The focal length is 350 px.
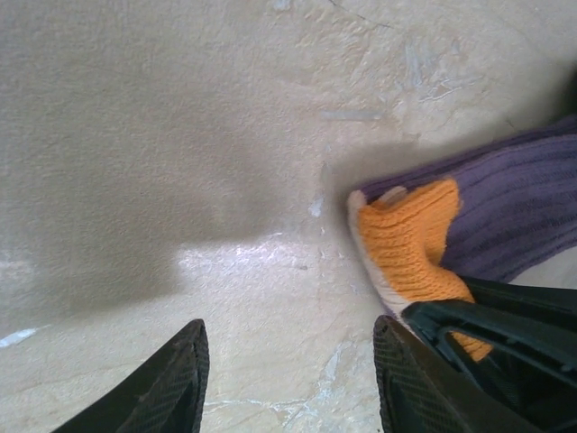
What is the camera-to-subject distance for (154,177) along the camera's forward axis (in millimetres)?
96

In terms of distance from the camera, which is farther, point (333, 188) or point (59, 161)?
point (333, 188)

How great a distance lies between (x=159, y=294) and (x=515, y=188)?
0.153 meters

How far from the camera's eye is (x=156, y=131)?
9.2cm

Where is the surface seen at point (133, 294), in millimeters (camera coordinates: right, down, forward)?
(-45, 24, 105)

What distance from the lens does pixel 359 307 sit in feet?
0.491

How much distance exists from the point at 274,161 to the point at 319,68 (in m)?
0.031

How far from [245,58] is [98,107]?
0.131 feet

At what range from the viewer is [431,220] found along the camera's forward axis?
11.8cm

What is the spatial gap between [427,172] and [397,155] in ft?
0.050

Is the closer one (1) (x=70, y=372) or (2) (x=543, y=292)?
(1) (x=70, y=372)

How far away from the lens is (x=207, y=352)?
3.75 inches

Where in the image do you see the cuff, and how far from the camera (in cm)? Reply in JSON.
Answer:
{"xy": [410, 244], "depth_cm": 11.3}

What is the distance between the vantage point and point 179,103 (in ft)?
0.304

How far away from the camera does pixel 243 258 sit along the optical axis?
0.117m

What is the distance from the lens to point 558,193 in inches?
6.48

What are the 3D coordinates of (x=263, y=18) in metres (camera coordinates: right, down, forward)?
(-0.006, -0.053, 0.094)
